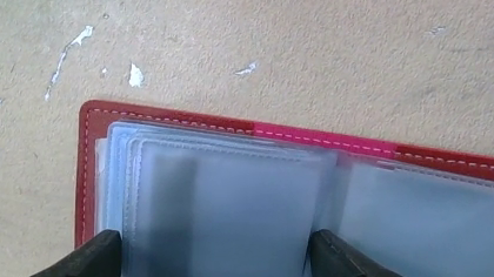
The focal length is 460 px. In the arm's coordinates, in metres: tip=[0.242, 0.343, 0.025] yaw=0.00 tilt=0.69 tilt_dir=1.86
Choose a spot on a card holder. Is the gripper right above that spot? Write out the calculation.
Card holder: at (215, 211)
Going straight down, the gripper lands at: (215, 240)
Gap right in the picture ≈ 0.002 m
Gap up in the picture ≈ 0.013 m
Picture right, in the arm's axes = (cos(yaw), sin(yaw)) = (cos(0.00), sin(0.00)) = (1.000, 0.000)
Picture up, in the arm's axes = (-sin(yaw), cos(yaw)) = (0.000, 1.000)
Move = gap right * picture right + gap up * picture up = 0.002 * (1.000, 0.000) + 0.013 * (0.000, 1.000) = (0.002, 0.013) m
Target = tip + move = (0.242, 0.343) + (0.002, 0.013) = (0.244, 0.356) m
Distance to move = sqrt(0.002^2 + 0.013^2) = 0.013 m
Lined up (within 0.02 m)? 0.013 < 0.02, so yes
